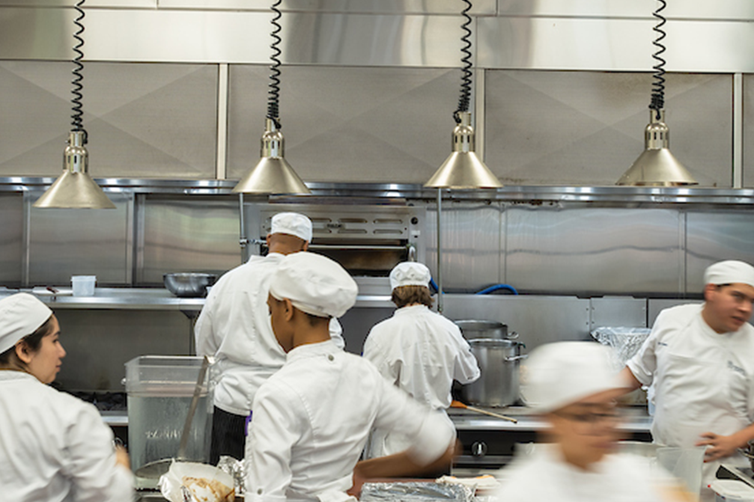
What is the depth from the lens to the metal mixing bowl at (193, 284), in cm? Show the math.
Edges: (163, 279), (216, 279)
True span across the view ≈ 30.3 cm
Apparent span = 216 - 163 = 53 px
Focal length ≈ 900 px
Distance = focal length * true span / apparent span = 900 * 30.3 / 53 = 514.5 cm
